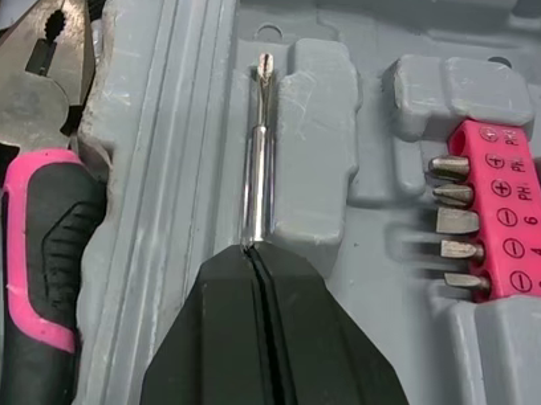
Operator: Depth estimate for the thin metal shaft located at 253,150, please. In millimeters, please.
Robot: 123 mm
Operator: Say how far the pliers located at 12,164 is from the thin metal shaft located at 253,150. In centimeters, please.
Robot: 5.4 cm
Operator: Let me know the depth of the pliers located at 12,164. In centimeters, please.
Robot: 10.6 cm
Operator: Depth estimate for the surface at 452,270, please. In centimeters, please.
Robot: 12.5 cm
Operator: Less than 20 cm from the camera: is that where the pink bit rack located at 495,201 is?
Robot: yes
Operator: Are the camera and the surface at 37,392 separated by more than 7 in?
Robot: no
